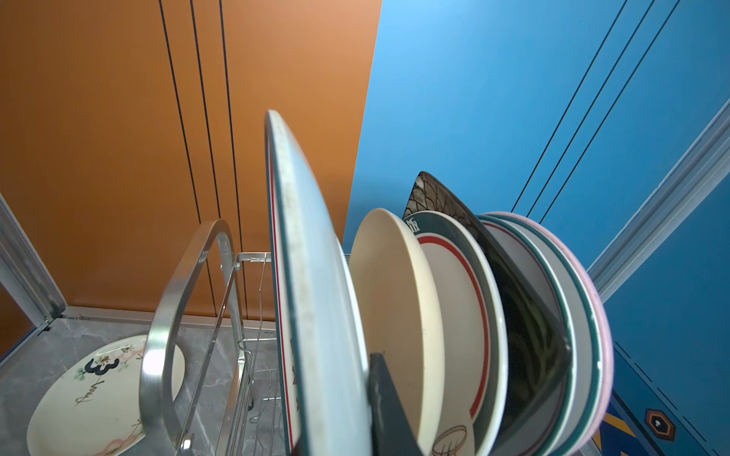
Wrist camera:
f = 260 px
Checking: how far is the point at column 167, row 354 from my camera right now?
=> Maybe 15 centimeters.
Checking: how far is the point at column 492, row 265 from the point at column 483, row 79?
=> About 33 centimeters apart.
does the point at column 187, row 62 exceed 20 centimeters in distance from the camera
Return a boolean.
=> true
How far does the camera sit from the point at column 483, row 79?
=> It's about 38 centimeters away.
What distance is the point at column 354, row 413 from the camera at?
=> About 6 centimeters from the camera.
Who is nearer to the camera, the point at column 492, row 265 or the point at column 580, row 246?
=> The point at column 492, row 265, I think.
